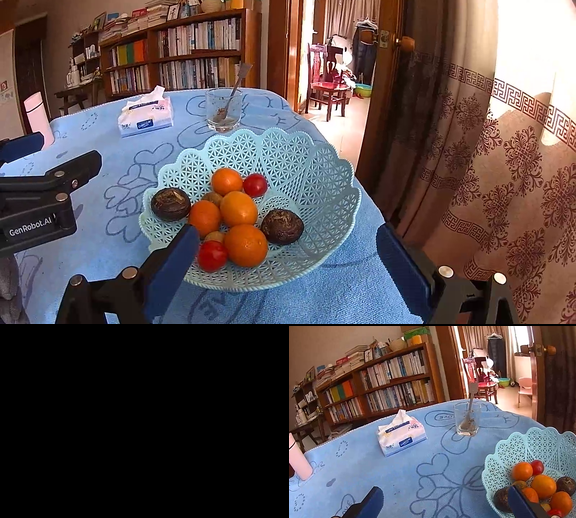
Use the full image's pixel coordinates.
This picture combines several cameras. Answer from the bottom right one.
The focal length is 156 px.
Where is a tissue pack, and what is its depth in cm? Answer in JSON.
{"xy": [401, 437], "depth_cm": 39.0}
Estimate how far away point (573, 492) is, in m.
0.177
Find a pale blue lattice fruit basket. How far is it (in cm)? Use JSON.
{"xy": [560, 443], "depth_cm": 24.1}
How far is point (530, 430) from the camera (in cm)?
27.0
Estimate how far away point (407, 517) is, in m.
0.231
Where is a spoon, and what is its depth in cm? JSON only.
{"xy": [467, 420], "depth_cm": 38.6}
